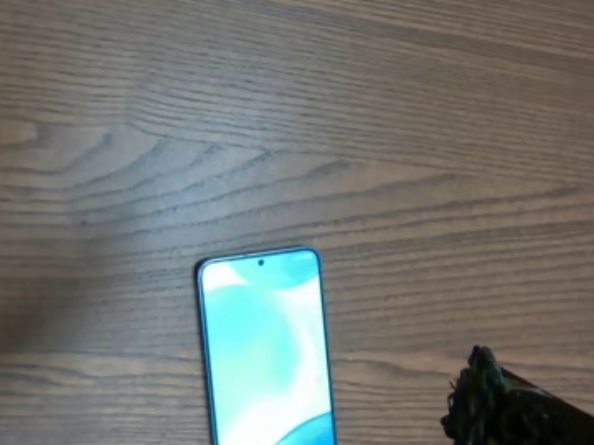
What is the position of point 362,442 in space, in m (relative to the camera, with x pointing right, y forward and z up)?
(0.039, 0.356, -0.139)

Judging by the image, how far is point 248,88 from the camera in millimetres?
314

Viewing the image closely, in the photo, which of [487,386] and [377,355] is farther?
[377,355]

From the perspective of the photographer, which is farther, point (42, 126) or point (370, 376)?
point (370, 376)

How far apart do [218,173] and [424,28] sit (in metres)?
0.172

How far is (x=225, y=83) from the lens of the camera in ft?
1.011

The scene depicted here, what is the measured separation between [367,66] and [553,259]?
197mm

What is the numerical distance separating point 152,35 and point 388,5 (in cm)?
15.6

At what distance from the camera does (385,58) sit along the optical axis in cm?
35.2

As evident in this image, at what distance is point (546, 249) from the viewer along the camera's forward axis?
1.353 feet

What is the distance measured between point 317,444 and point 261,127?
192 mm

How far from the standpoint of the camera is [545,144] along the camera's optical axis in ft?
1.341

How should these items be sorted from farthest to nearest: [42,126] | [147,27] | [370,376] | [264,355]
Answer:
[370,376] → [264,355] → [147,27] → [42,126]

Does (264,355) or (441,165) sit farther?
(441,165)

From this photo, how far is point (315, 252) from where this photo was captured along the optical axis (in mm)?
325

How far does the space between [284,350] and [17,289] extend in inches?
6.06

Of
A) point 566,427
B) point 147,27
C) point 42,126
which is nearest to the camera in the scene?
point 566,427

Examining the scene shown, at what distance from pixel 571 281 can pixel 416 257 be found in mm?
133

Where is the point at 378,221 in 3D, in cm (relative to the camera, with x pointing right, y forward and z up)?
(5.0, 35.4, 0.1)

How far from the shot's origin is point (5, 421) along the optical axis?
10.45 inches

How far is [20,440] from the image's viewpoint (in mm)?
269

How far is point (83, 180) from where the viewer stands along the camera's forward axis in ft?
0.907

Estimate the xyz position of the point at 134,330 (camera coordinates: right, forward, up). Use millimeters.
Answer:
(-91, 292, -60)
